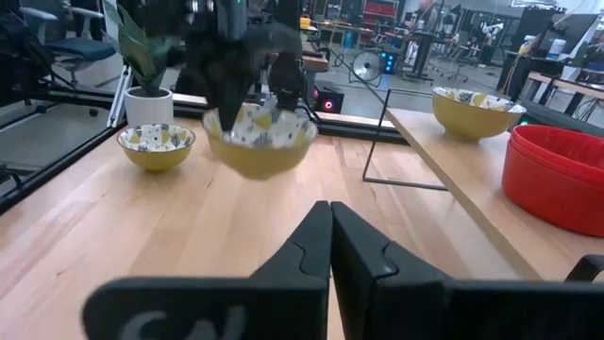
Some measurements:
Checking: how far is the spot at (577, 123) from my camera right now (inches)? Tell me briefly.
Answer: From where the picture was taken, the spot at (577, 123) is about 114.4 inches away.
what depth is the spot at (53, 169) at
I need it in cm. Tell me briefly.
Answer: Looking through the camera, the spot at (53, 169) is about 49.2 centimeters away.
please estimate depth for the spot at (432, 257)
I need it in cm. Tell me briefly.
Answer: The spot at (432, 257) is at a depth of 46.1 centimeters.
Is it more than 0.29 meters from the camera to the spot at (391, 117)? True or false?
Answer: True
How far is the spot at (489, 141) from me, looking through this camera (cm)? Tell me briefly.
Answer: The estimated depth of the spot at (489, 141) from the camera is 46.5 centimeters.
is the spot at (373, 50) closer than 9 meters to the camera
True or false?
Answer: True
